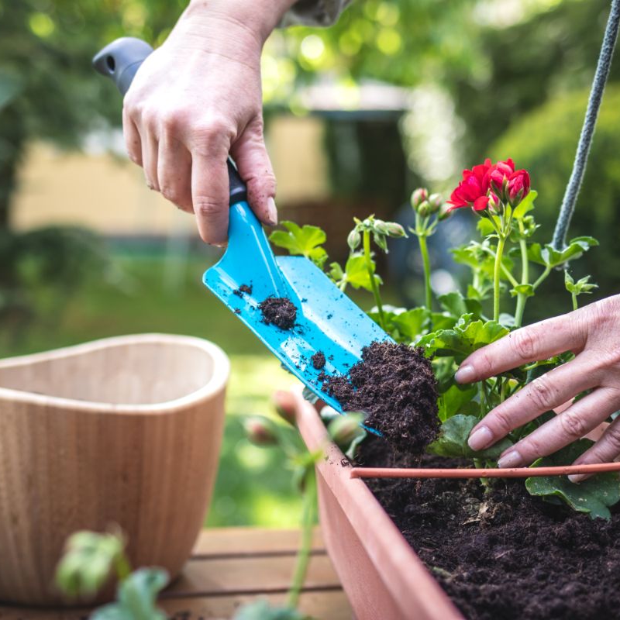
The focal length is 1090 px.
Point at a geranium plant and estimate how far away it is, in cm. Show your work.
Pixel: (477, 312)
Edges: (412, 192), (594, 516)
Size in pixels = √((594 − 412)² + (516 − 192)²) = 372 px
Real size ≈ 22.2 cm
Distance from the camera = focal length × real size / size in pixels = 1090 × 22.2 / 372 = 65.0 cm
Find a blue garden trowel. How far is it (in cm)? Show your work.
Pixel: (268, 271)
Edges: (107, 46), (341, 411)
Size in pixels = √((341 − 107)² + (411 − 46)²) = 434 px
Real size ≈ 27.5 cm
Distance from the camera = focal length × real size / size in pixels = 1090 × 27.5 / 434 = 69.1 cm
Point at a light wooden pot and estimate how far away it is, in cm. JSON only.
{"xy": [72, 453], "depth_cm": 68.0}
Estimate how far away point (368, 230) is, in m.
0.666
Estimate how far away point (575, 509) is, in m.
0.587
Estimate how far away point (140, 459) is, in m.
0.690
